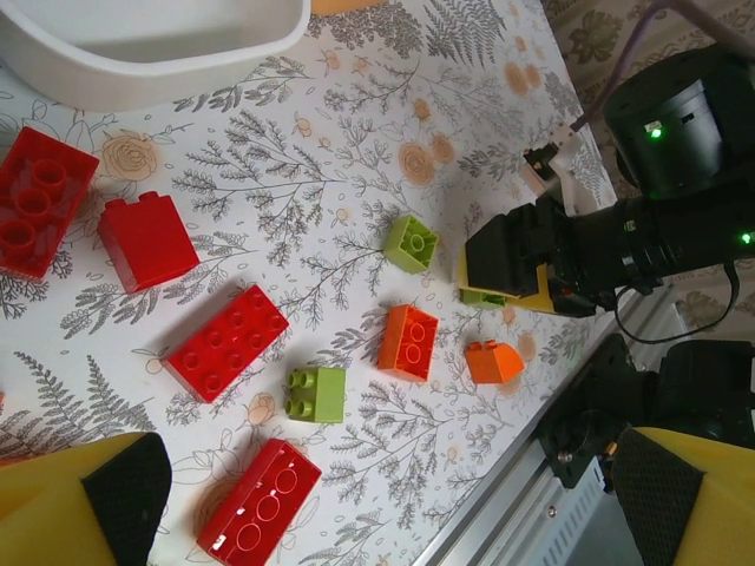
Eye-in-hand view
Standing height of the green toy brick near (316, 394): 3.2cm
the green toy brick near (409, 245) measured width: 3.6cm
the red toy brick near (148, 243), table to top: 3.1cm
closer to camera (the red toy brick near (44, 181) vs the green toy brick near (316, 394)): the red toy brick
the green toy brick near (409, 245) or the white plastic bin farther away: the green toy brick
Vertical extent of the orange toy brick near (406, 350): 2.3cm
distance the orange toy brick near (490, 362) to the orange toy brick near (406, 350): 8.6cm
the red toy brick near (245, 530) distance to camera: 23.3cm
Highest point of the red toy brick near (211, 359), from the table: 2.3cm
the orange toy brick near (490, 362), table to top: 3.2cm
